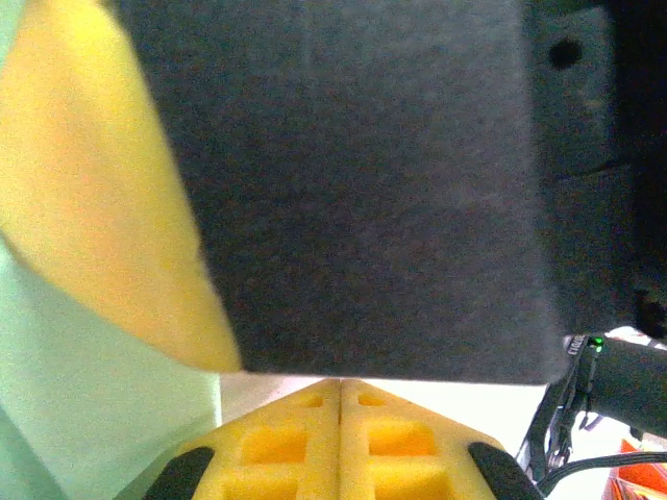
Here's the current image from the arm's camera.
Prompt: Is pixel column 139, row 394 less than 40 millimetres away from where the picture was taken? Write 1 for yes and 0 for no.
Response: 0

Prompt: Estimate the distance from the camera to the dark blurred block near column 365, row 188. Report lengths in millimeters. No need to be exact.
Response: 35 millimetres

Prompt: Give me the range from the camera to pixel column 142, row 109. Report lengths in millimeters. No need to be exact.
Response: 31 millimetres

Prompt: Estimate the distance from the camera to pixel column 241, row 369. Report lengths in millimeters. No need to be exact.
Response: 38 millimetres

